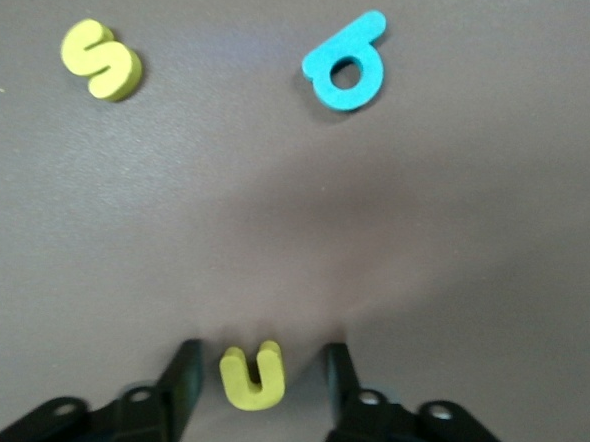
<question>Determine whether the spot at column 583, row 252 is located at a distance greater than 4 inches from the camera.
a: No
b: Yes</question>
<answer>b</answer>
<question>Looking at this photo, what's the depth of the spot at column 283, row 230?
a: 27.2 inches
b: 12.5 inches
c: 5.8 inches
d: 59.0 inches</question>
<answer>c</answer>
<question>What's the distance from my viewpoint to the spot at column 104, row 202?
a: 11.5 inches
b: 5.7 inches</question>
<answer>b</answer>
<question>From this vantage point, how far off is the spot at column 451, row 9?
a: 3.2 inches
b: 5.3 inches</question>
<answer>b</answer>
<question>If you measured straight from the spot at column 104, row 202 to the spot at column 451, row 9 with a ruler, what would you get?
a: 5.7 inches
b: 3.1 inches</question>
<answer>a</answer>
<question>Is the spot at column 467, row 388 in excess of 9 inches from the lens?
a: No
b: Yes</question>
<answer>a</answer>
